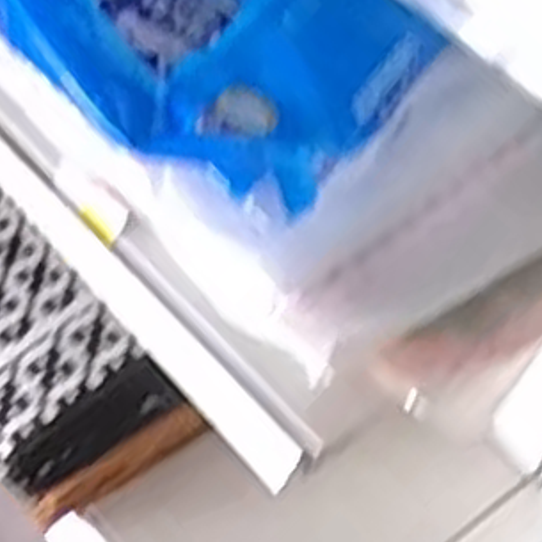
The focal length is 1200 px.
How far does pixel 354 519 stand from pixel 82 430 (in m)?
0.253

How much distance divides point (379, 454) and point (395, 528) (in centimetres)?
7.0

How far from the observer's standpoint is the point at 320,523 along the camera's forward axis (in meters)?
1.059

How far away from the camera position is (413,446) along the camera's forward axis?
104.9 cm

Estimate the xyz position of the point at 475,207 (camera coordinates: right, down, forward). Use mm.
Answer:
(132, -41, 790)

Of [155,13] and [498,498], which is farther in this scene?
[498,498]

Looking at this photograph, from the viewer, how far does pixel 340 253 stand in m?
0.716

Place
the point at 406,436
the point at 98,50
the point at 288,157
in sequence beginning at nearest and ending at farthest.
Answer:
the point at 288,157 < the point at 98,50 < the point at 406,436

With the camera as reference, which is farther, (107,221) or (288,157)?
(107,221)

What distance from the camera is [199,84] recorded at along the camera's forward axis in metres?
0.721

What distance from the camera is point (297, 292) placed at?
71.1 centimetres

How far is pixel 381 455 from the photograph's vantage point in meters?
1.052

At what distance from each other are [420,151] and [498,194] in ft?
0.316

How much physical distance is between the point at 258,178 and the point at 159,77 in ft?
0.337

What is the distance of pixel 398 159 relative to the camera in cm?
71.6

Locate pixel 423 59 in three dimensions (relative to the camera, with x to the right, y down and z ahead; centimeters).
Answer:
(9.0, -12.5, 71.9)

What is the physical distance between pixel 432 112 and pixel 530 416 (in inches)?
16.66

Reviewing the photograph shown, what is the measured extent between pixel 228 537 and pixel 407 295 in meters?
0.401

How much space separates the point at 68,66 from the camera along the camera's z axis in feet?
2.443

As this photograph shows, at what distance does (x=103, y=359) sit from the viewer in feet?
3.348

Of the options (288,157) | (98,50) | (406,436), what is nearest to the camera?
(288,157)

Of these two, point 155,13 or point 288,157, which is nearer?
point 288,157

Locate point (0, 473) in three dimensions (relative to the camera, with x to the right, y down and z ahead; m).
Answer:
(-0.228, 0.171, 1.001)
